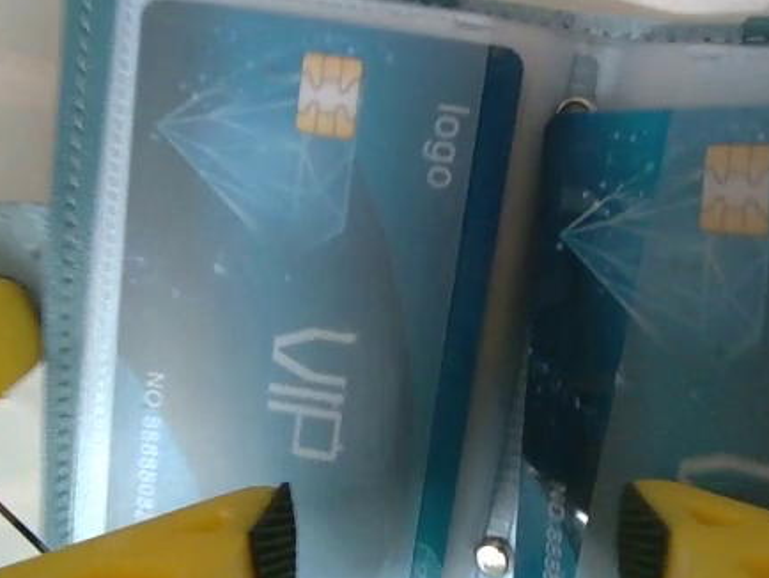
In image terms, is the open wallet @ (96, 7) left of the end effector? Yes.
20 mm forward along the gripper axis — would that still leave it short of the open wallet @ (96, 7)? Yes.
